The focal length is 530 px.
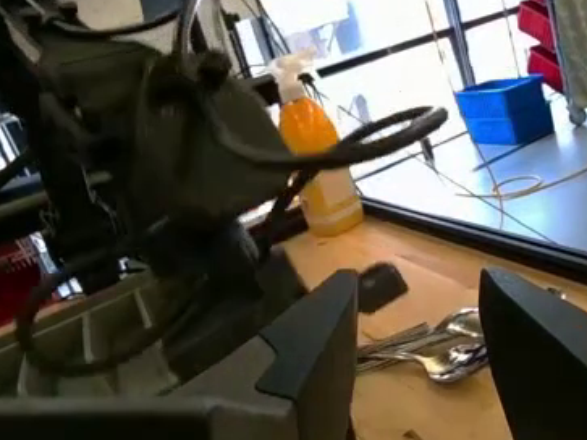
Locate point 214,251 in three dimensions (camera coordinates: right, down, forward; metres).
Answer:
(-0.039, 0.016, 0.279)

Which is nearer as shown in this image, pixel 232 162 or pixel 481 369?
pixel 232 162

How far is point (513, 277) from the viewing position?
0.300 ft

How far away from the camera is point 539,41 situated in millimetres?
3401

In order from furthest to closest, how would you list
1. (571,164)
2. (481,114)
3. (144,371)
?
1. (481,114)
2. (571,164)
3. (144,371)

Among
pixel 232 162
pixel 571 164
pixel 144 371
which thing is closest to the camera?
pixel 232 162

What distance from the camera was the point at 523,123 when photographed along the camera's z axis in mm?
3466

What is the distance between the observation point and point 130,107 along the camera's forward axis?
0.291 metres

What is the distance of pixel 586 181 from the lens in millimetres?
2634

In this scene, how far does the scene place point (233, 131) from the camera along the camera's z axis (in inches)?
9.20

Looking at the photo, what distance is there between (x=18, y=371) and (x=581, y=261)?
587 mm

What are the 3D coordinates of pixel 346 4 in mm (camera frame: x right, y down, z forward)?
(385, -1550, 3692)

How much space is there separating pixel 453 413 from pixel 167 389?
26.0 centimetres

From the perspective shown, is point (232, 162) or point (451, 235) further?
point (451, 235)

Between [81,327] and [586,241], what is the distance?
2.073 meters

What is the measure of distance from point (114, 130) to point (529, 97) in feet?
12.112

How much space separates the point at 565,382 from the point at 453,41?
4.221 metres

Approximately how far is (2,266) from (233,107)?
8.055ft

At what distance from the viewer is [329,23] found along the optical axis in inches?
145.76

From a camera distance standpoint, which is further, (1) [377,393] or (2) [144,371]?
(2) [144,371]

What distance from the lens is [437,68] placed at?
12.772ft

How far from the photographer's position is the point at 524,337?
0.077m

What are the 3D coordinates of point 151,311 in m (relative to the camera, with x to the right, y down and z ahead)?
(-0.161, 0.105, 0.642)
